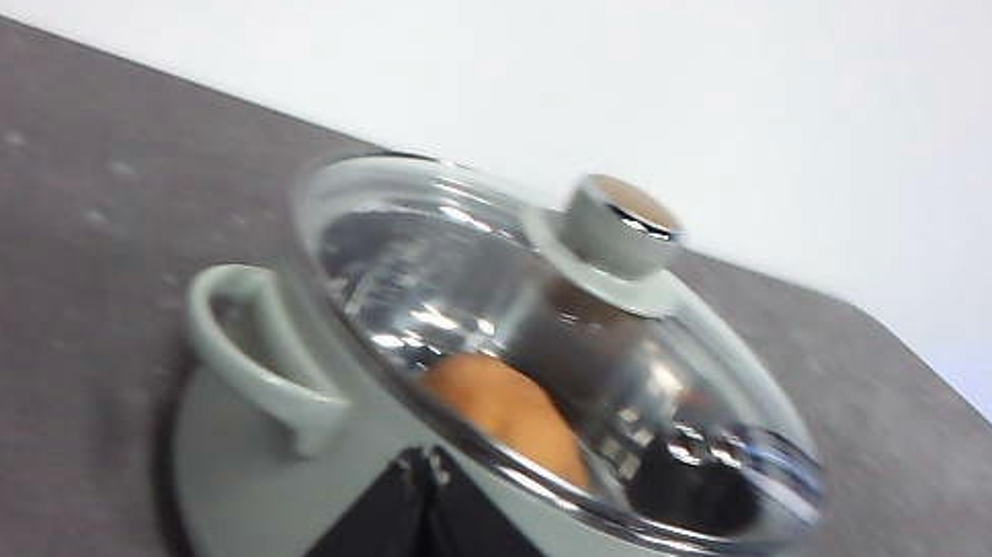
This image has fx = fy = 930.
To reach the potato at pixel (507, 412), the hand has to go right.
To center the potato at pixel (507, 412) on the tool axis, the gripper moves 3.3 cm to the right and 10.1 cm down.
